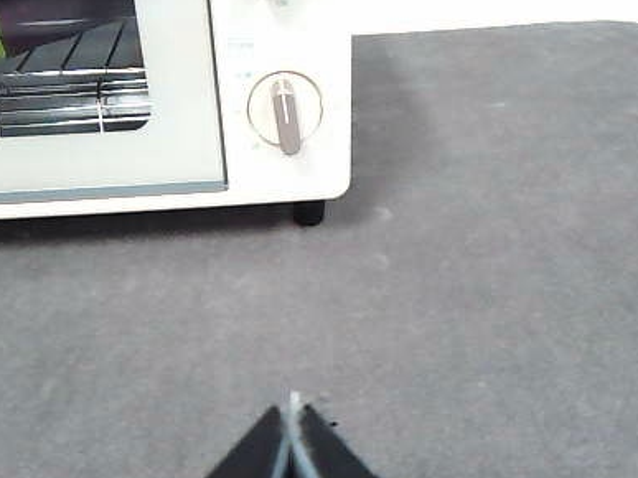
range the surface at x=276, y=229 to the surface at x=581, y=93 (cm) ... 31.2
the surface at x=366, y=165 depth value (cm) ... 49.5
distance from camera to the surface at x=340, y=210 (cm) ... 44.3
distance between the surface at x=340, y=210 and the surface at x=366, y=165 (cm) ... 6.3
Euclidean the surface at x=592, y=139–the surface at x=381, y=239 (cm) ... 20.3
the surface at x=592, y=139 distance to camera (cm) ... 52.6
the surface at x=381, y=239 depth value (cm) ... 41.3
the surface at x=444, y=155 depth (cm) ... 50.7
